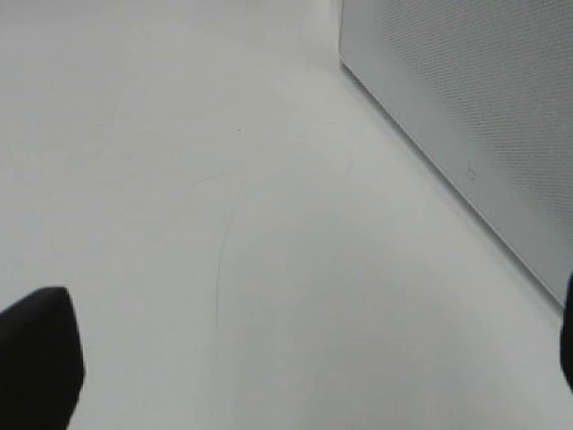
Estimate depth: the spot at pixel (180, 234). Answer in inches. Roughly 17.3 in
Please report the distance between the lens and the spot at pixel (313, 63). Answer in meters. Roughly 0.550 m
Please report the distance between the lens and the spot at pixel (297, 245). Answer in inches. Roughly 16.9 in
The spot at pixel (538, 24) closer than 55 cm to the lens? Yep
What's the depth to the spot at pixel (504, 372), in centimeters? Roughly 37.1 cm
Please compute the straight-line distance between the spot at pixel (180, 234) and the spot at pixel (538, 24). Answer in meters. Roughly 0.265 m
